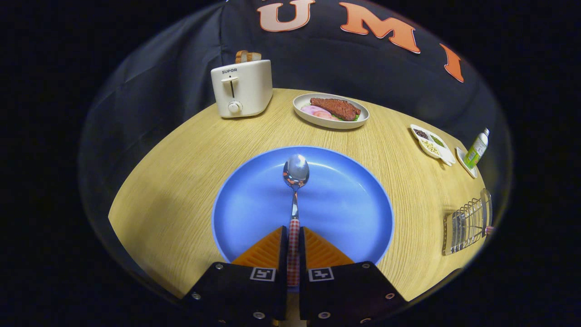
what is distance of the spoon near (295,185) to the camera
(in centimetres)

~19.1 centimetres.

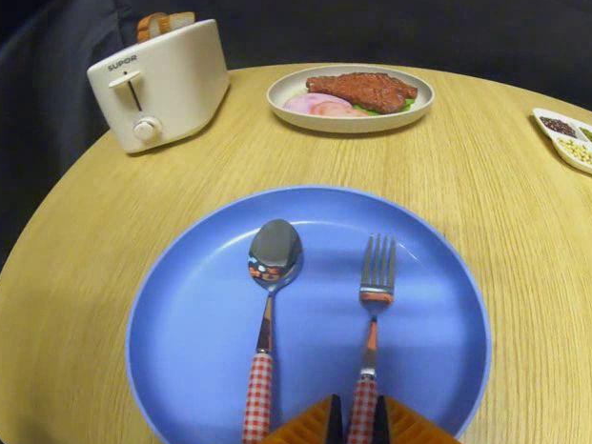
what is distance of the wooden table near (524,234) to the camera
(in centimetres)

~20.1 centimetres.

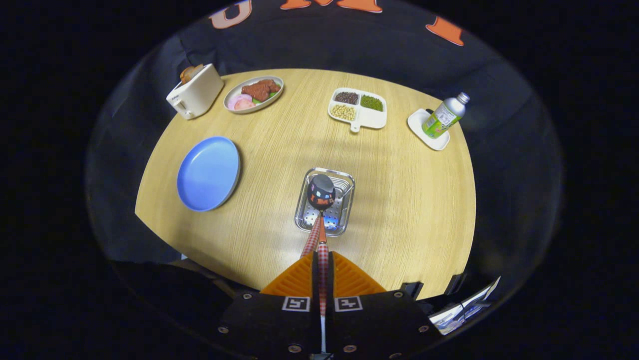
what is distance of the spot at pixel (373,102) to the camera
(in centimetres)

~39.0 centimetres.

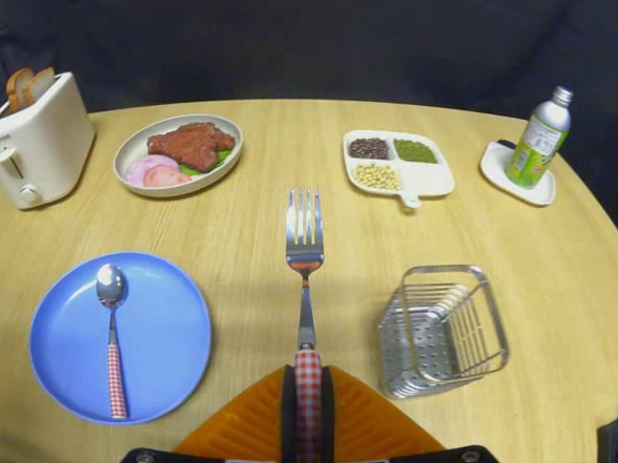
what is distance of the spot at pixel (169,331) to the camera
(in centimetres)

~30.0 centimetres.

